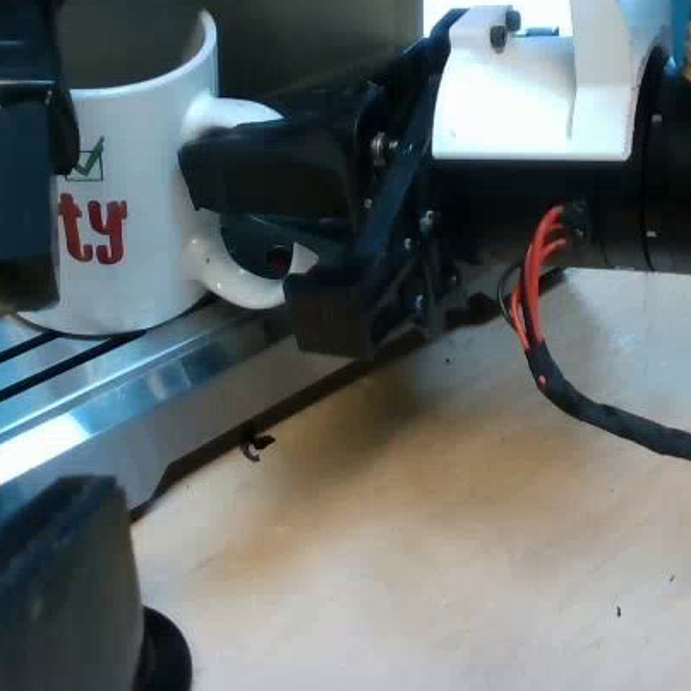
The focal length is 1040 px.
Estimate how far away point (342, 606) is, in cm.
35.0
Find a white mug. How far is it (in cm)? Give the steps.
Location: (144, 254)
Edges: (151, 326), (190, 4)
Size in the image = √((190 - 151)² + (326 - 4)²) = 324 px
Physical size ≈ 10.6 cm
Depth = focal length · physical size / size in the image = 1040 · 10.6 / 324 = 34.0 cm
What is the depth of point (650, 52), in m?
0.254
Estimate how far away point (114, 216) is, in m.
0.316
